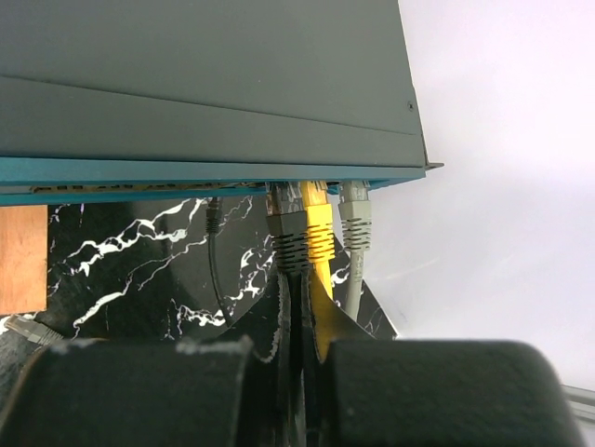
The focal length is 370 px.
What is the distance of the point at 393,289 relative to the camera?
0.537 metres

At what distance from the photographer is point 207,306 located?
0.414 m

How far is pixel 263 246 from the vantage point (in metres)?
0.467

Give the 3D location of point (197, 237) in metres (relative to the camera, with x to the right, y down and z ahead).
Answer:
(-0.118, 0.011, 0.414)

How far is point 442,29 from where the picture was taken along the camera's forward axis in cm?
29.2

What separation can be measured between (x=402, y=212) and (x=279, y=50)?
1.134 ft

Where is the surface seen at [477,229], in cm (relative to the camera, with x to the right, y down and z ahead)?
(18.8, 0.2, 38.7)

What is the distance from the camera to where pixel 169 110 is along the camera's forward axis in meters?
0.094

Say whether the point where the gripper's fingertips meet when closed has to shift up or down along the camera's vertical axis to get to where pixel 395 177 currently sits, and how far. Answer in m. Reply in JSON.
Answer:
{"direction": "up", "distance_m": 0.042}

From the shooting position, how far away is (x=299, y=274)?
13.2cm

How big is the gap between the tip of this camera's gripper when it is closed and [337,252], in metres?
0.397

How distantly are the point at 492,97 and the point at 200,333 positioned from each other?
36.9 centimetres

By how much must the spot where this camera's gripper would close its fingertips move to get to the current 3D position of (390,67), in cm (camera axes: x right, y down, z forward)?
(4.4, -9.5, 2.2)

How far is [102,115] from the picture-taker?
0.268 feet

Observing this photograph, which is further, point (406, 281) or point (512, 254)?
point (406, 281)

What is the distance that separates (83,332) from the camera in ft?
1.108

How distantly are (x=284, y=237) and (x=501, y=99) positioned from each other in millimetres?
261

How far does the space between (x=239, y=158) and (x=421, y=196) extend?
33.9 cm

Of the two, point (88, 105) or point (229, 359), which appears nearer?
point (229, 359)

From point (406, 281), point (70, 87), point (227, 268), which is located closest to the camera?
point (70, 87)

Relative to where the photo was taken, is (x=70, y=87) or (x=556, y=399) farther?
(x=70, y=87)

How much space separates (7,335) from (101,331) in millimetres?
71

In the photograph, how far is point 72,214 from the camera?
0.343 metres

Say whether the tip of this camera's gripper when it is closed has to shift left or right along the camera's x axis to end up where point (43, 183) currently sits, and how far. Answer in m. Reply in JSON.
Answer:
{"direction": "left", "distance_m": 0.053}

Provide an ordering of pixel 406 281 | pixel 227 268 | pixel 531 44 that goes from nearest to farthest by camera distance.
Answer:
pixel 531 44
pixel 227 268
pixel 406 281

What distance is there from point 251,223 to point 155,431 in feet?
1.423

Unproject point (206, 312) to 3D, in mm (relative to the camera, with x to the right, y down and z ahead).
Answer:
(-107, 96, 413)
